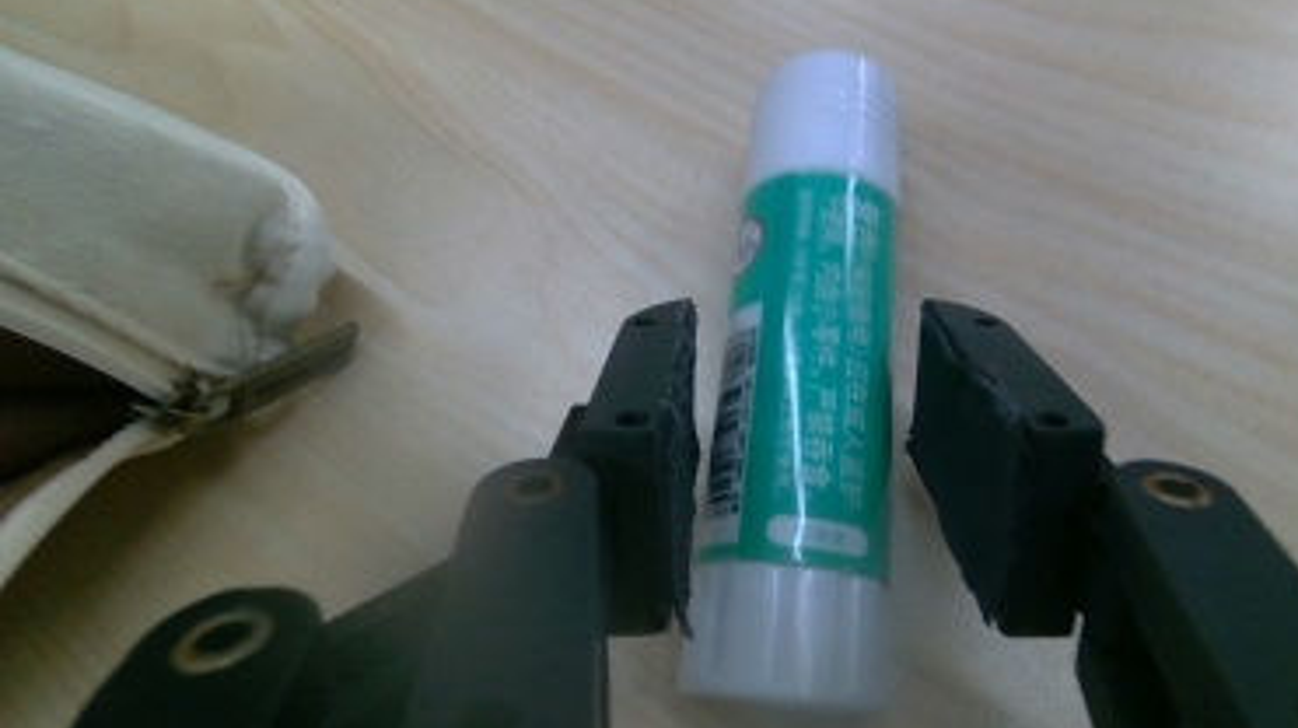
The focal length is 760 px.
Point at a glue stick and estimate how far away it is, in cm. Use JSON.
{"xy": [785, 649], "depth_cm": 7.3}
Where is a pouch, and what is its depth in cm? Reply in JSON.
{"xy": [166, 264], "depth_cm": 9.4}
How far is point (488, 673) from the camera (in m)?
0.049
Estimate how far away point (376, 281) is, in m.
0.138
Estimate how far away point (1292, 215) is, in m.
0.134
